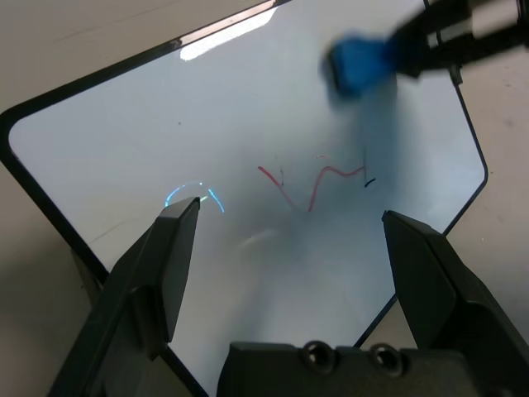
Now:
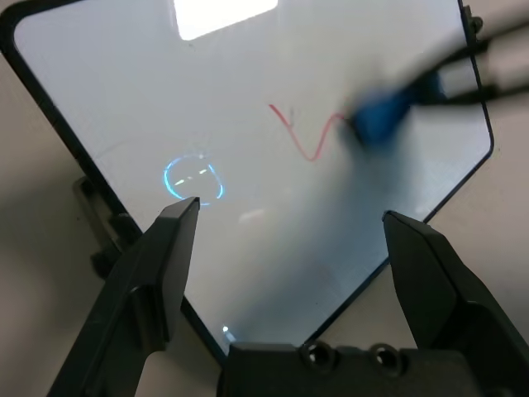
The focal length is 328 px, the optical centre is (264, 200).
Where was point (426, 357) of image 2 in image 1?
on the gripper
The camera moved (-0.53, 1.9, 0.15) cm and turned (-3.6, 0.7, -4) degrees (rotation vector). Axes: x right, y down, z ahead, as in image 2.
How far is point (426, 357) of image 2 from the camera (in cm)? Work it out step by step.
In image 1: it moves with the camera, so can't triangulate
Depth by eye ≈ 6.0 cm
